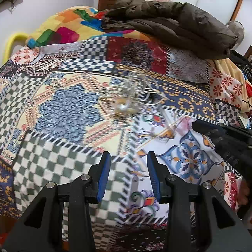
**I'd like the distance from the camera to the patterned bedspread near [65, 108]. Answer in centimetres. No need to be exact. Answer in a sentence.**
I'd estimate 20 centimetres.

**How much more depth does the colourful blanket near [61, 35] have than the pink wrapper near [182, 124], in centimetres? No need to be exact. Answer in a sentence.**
Depth difference is 14 centimetres.

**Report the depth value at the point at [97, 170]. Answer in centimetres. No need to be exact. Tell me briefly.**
9 centimetres, roughly.

